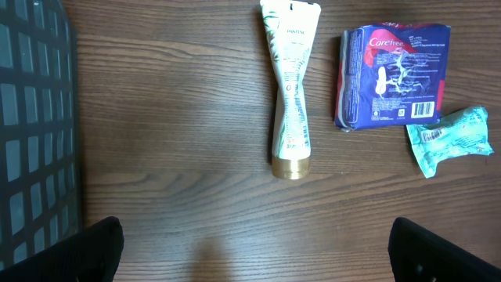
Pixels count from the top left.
**Question:** distance left right from fingers to the white Pantene tube at [290, 16] in cm? Roughly is fine.
**Answer:** 4 to the right

**Question:** distance left right from fingers to the pale green pouch at [452, 138] in cm? Roughly is fine.
**Answer:** 29 to the right

**Question:** Teleop check: in the wrist view, should I jog up or down to line up with the white Pantene tube at [290, 16], and how far in cm? Roughly is fine.
**Answer:** 7 up

